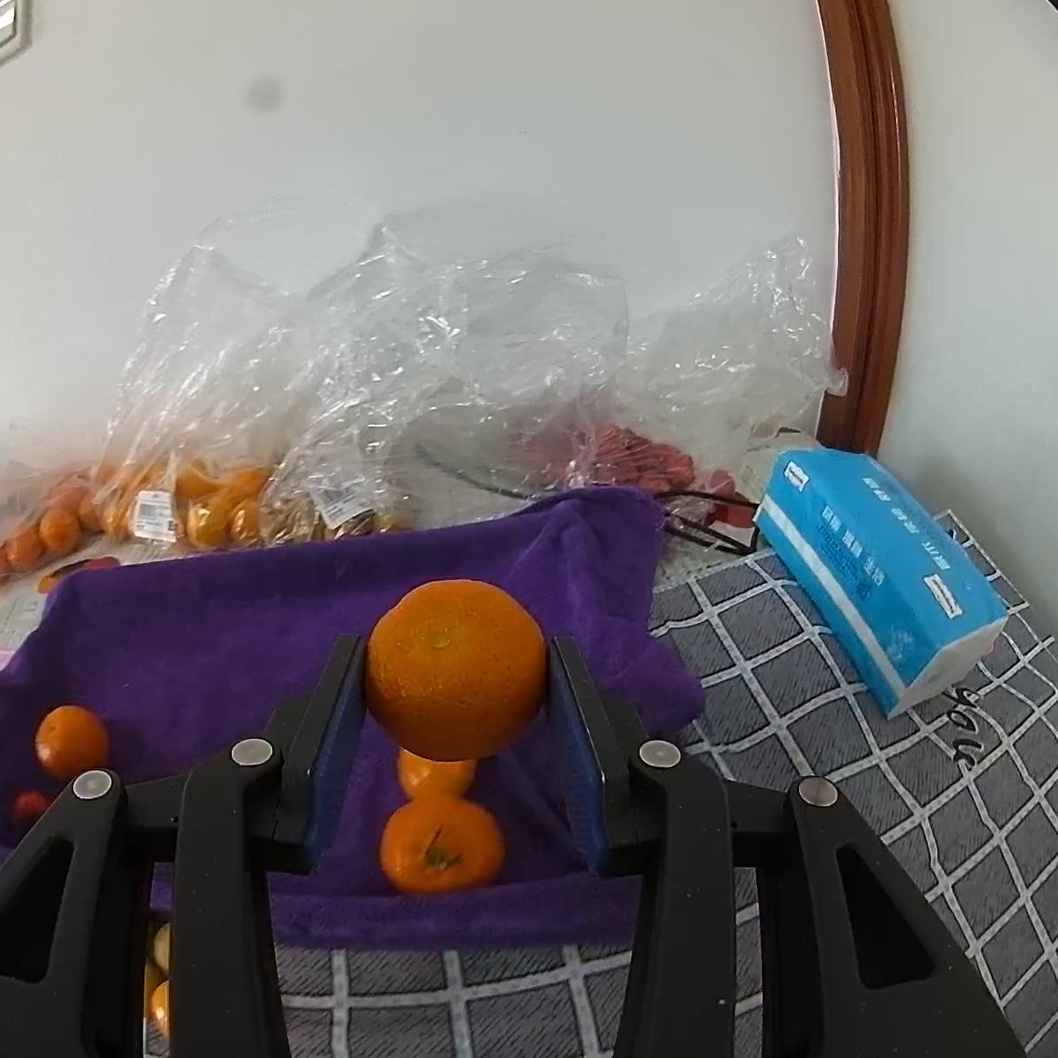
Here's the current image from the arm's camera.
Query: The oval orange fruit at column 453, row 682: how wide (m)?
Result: About 0.037 m.
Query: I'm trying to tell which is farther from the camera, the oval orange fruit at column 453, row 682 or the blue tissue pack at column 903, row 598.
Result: I think the blue tissue pack.
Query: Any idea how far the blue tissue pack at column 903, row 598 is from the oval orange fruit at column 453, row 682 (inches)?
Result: Roughly 8.6 in in a straight line.
